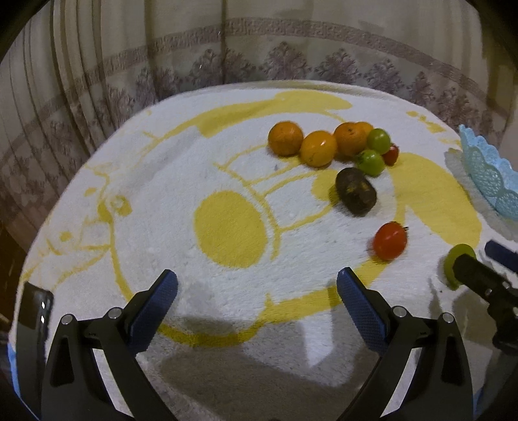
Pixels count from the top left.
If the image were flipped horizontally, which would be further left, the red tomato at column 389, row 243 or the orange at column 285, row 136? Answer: The red tomato
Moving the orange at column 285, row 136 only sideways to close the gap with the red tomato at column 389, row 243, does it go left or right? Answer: Right
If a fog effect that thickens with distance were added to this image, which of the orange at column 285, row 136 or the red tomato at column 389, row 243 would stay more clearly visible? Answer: The red tomato
